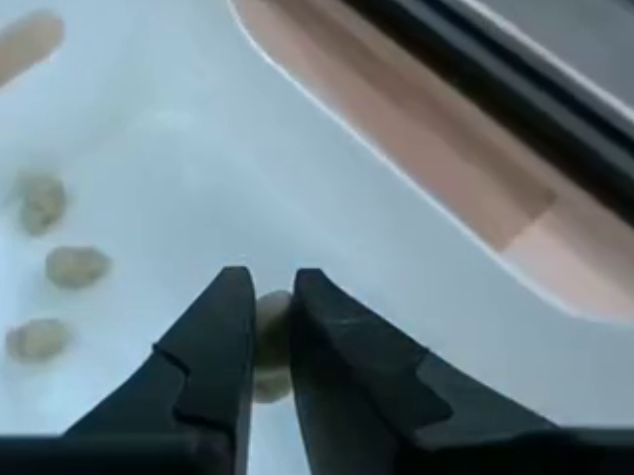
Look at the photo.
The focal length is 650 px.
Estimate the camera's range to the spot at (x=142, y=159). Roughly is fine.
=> 22 cm
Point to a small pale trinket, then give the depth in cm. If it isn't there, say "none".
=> (x=271, y=362), 11 cm
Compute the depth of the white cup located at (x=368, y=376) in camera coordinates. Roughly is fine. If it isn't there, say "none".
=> none
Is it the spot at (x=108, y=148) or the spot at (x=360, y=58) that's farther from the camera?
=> the spot at (x=360, y=58)
